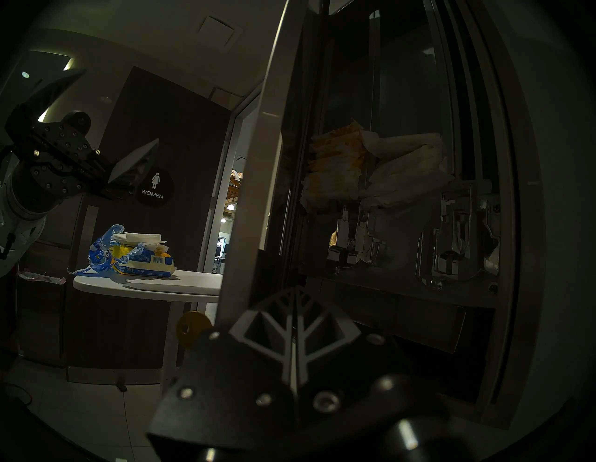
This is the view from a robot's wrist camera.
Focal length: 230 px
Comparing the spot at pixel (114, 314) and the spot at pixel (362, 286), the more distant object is the spot at pixel (114, 314).
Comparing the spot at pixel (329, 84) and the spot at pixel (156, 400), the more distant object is the spot at pixel (156, 400).
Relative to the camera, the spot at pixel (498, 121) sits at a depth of 168 mm.
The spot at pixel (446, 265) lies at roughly 186 mm from the camera.
